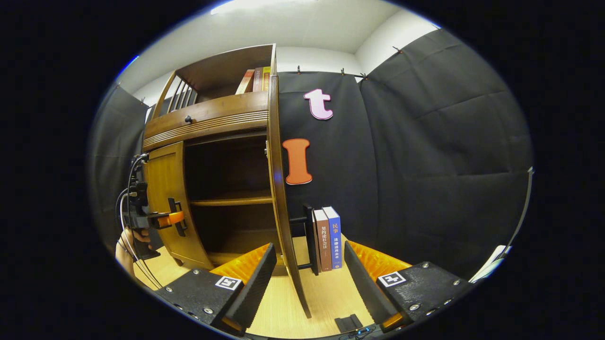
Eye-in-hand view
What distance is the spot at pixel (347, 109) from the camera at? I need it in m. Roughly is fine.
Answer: 1.08 m.
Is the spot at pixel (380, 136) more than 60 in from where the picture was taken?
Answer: No.
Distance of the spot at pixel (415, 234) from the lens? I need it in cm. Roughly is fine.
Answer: 68 cm.
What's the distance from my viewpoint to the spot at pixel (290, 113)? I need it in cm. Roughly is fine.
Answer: 102 cm.
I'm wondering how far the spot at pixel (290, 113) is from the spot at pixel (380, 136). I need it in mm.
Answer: 698 mm.
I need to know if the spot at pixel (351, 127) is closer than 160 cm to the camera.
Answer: Yes.
